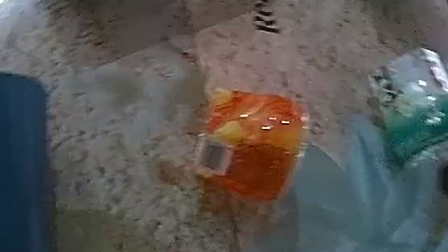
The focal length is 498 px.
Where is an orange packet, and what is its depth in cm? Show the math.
Location: (251, 147)
Opposite edges: (234, 196), (265, 93)
Span in the image = sqrt((265 - 234)^2 + (196 - 93)^2) = 108 px
Real span: about 6.3 cm
Depth = focal length * real span / span in the image = 498 * 6.3 / 108 = 29.1 cm
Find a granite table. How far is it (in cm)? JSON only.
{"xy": [113, 54], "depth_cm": 34.0}
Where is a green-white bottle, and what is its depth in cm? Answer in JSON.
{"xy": [421, 111], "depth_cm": 33.4}
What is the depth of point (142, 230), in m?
0.299
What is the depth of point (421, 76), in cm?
34.1
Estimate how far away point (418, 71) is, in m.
0.343
